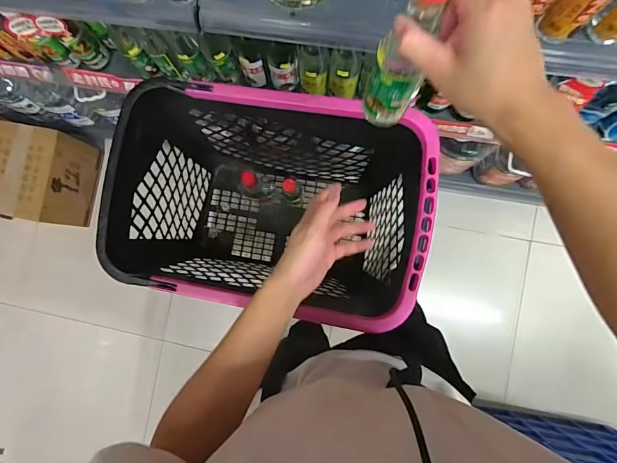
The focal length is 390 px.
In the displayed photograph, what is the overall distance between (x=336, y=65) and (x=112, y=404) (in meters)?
2.027

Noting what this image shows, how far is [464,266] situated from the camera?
1467mm

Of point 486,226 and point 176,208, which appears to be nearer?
point 176,208

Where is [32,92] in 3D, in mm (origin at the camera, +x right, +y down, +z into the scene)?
(-800, -404, 1048)

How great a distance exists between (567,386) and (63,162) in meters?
1.634

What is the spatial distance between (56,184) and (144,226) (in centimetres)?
59.5

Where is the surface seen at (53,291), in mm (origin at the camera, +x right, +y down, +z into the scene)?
(-1099, 256, 1566)

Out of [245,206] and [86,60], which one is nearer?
[86,60]

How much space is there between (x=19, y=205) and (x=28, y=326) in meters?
0.770

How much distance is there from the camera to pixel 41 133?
1.079 metres

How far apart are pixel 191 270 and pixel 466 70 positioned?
2.051 feet

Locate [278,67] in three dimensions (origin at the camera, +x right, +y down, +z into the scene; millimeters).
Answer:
(-62, -328, 774)

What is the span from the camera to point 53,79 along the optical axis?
0.940 meters

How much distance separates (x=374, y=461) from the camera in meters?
0.282

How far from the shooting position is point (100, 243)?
25.26 inches

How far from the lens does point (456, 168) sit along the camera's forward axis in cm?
117.7

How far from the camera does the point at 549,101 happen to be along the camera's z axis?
0.313m

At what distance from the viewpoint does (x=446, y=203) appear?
1515mm

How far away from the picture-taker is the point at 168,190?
858 mm

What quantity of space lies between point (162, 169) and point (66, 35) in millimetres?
336

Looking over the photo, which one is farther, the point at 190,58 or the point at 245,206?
the point at 245,206

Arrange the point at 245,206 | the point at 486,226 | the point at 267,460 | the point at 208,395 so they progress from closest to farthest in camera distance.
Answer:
the point at 267,460
the point at 208,395
the point at 245,206
the point at 486,226

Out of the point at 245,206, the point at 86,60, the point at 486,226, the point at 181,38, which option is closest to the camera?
the point at 181,38
